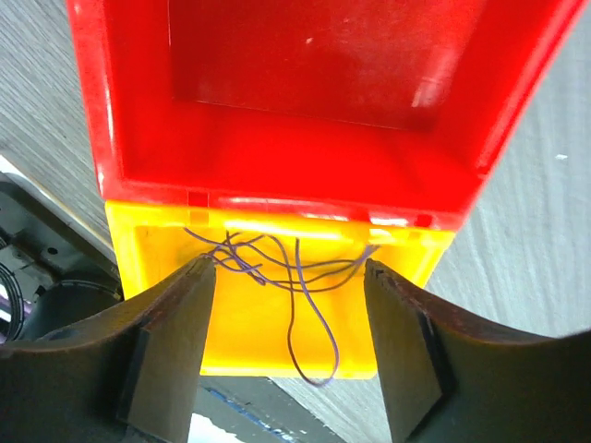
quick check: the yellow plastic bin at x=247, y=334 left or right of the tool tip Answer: left
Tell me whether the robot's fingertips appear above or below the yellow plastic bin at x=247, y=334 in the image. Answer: above
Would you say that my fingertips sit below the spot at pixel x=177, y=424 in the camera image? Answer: no
